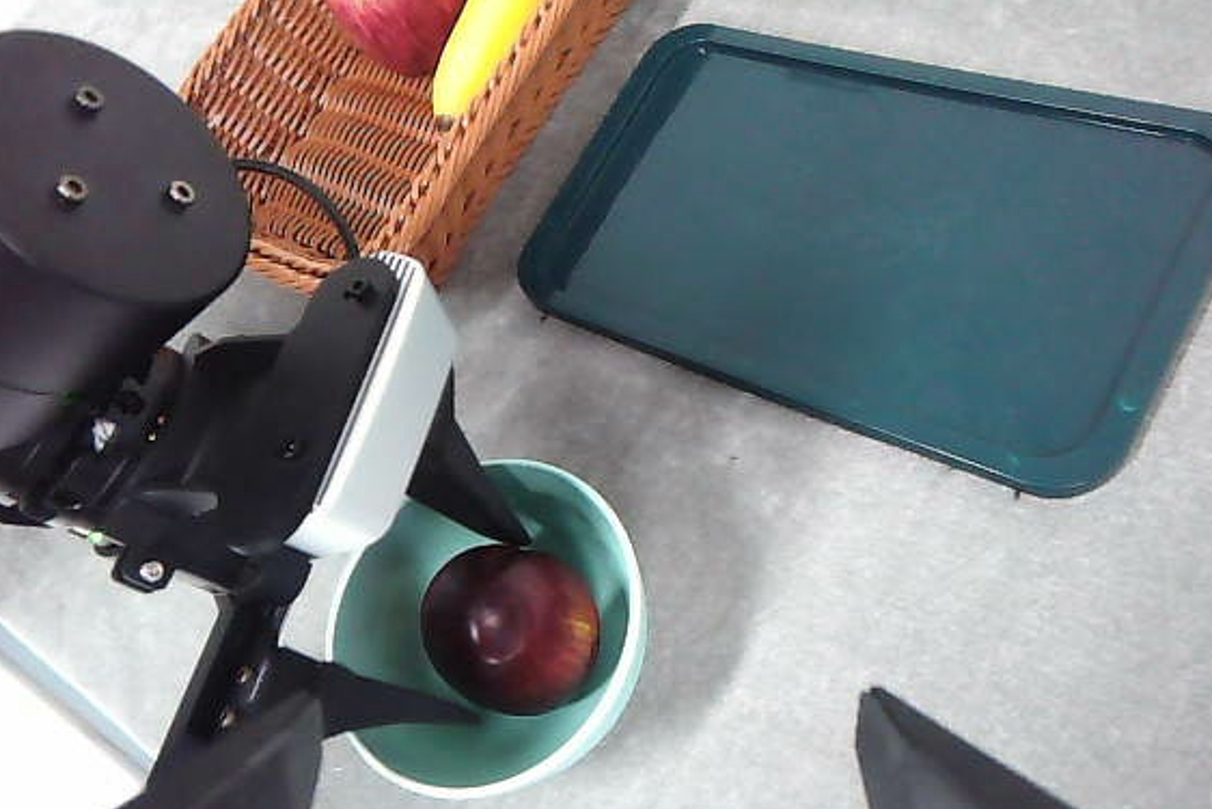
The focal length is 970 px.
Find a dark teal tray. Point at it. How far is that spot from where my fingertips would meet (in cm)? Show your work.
Where the fingertips would meet: at (596, 722), depth: about 12.3 cm
Dark teal tray: at (952, 264), depth: about 38.0 cm
Ahead = object depth - fingertip depth = 38.0 - 12.3 = 25.7 cm
Right of the fingertips: about 14.0 cm
Down from the fingertips: about -11.7 cm
Total distance = sqrt(ahead^2 + right^2 + down^2) = sqrt(25.7^2 + 14.0^2 + (-11.7)^2) = 31.5 cm
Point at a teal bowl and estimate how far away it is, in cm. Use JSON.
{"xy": [507, 751], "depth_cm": 33.2}
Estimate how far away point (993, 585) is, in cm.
33.3
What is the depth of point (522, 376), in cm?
43.8
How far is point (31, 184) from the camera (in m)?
0.163
